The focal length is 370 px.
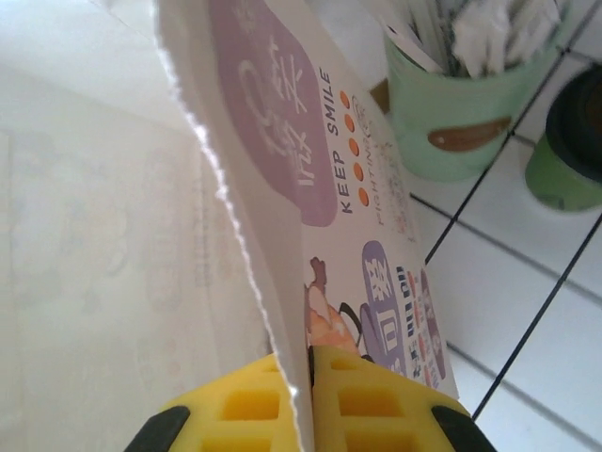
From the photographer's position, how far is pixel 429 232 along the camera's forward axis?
349 mm

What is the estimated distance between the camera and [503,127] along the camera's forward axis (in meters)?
0.28

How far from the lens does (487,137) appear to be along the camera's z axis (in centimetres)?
27.6

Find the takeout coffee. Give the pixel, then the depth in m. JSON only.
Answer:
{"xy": [574, 141], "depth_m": 0.230}

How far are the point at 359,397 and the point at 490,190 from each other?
12.88 inches

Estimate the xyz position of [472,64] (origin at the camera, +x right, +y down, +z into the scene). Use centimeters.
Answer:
(9.1, -8.7, 19.4)

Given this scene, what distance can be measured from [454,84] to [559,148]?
0.283 feet

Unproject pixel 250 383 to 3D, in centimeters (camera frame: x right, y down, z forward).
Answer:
(-1.0, 3.0, 7.1)

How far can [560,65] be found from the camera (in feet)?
1.17

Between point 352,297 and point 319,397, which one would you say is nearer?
point 319,397

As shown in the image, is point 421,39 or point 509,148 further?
point 509,148

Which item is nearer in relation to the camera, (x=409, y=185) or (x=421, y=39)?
(x=421, y=39)

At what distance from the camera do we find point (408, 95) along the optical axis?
0.26 m

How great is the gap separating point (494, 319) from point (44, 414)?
1.083 feet

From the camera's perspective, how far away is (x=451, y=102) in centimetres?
23.4

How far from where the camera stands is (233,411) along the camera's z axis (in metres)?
0.07

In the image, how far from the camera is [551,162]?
257 mm

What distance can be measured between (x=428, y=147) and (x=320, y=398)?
275 mm
